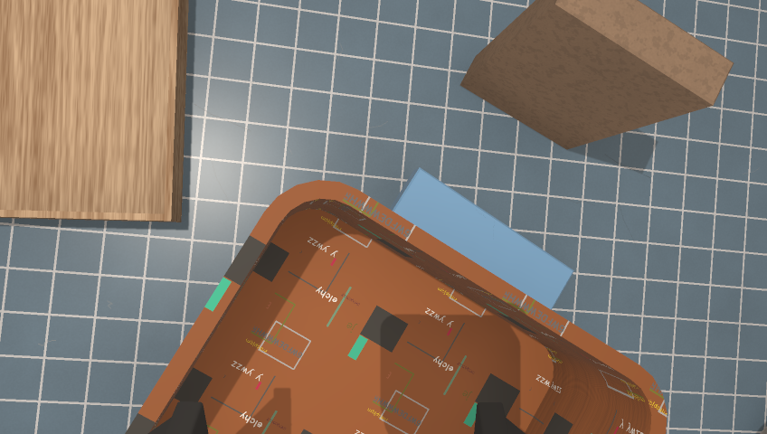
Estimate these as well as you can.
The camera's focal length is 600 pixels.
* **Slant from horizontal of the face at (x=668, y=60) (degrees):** 0
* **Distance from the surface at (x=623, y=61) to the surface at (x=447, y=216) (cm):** 10.0
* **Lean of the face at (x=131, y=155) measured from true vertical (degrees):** 90
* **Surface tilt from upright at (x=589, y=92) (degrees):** 0
